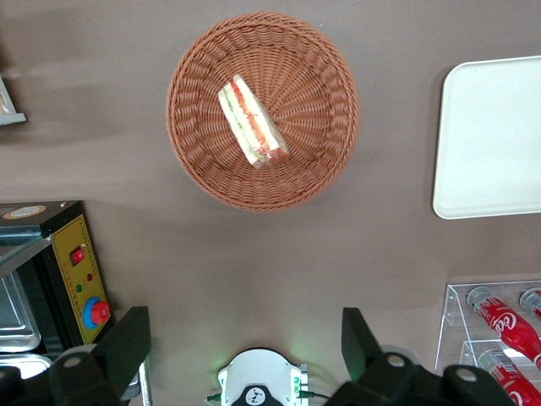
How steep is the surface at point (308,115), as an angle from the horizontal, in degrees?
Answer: 4
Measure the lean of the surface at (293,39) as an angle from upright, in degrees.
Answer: 22
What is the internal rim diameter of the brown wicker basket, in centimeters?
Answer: 27
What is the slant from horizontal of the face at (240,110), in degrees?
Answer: 47
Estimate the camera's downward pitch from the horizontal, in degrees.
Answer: 70
